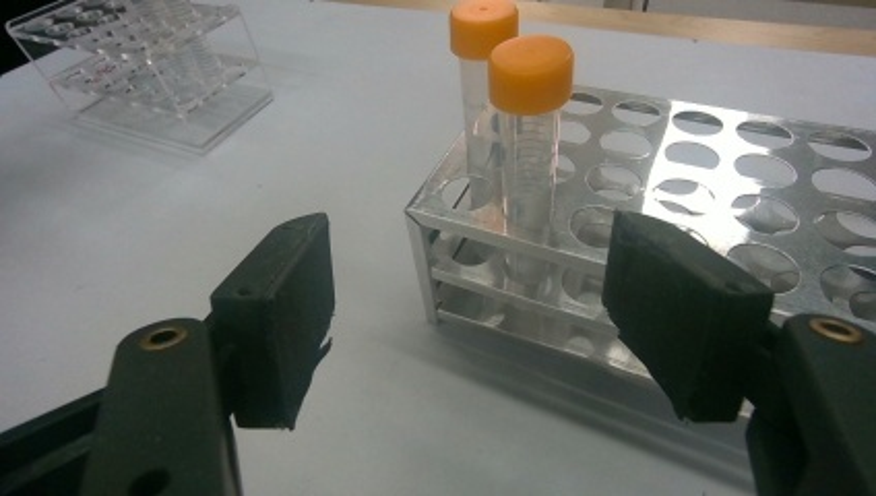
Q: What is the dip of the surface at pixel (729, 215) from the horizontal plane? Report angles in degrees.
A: ~3°.
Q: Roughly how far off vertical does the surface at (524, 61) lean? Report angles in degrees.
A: ~83°.
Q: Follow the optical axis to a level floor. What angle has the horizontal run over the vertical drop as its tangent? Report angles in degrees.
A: ~42°.
